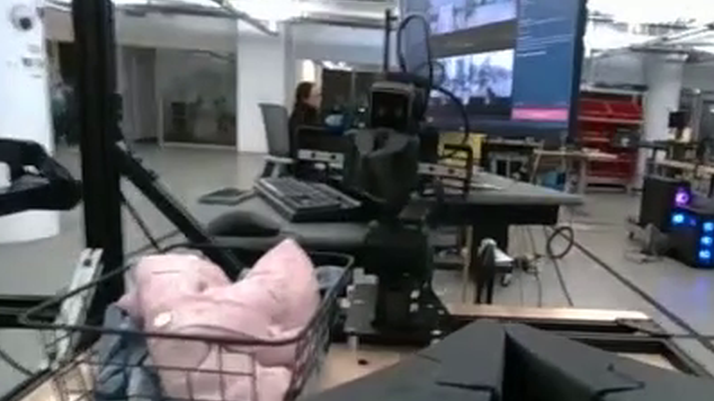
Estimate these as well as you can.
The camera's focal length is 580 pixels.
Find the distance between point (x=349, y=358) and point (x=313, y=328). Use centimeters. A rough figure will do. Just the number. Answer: 19
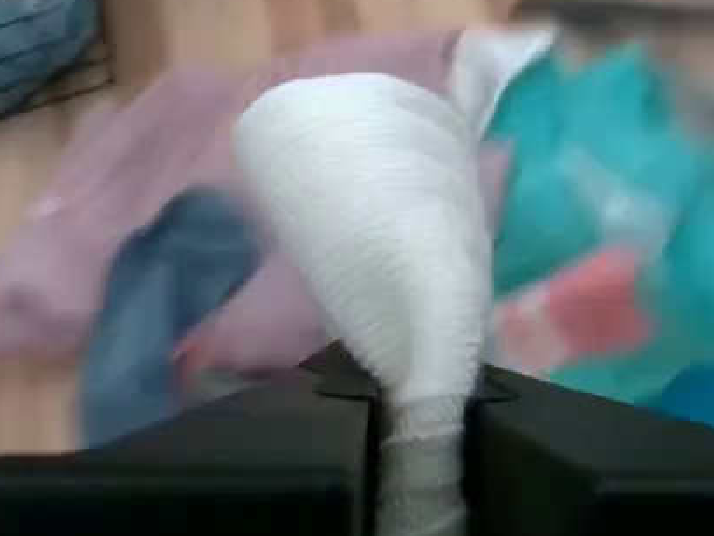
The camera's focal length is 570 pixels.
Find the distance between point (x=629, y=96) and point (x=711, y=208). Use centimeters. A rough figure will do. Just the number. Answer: 12
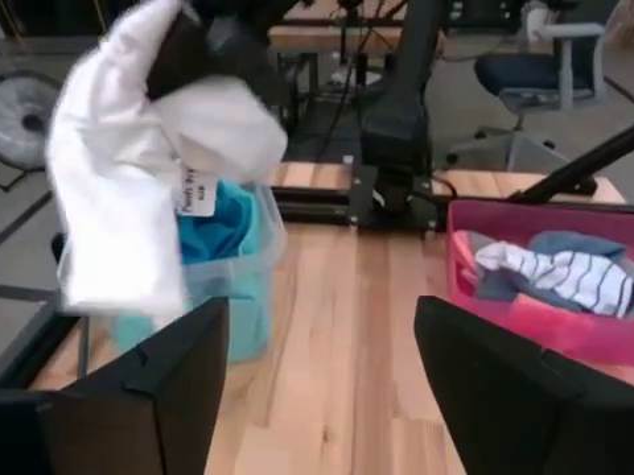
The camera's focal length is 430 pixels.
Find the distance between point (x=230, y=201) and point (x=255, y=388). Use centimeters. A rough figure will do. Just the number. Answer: 19
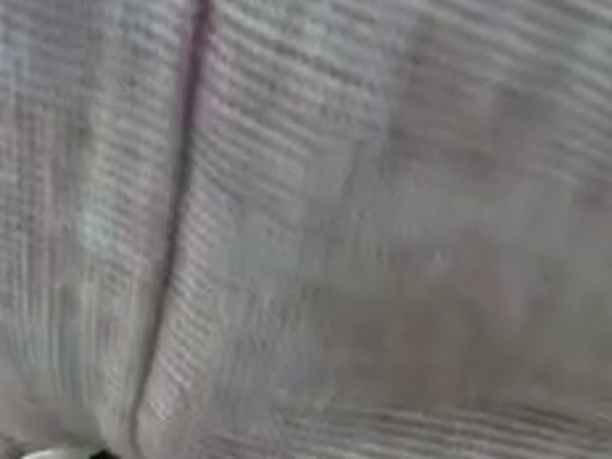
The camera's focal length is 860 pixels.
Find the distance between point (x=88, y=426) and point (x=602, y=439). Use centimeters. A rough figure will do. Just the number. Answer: 5
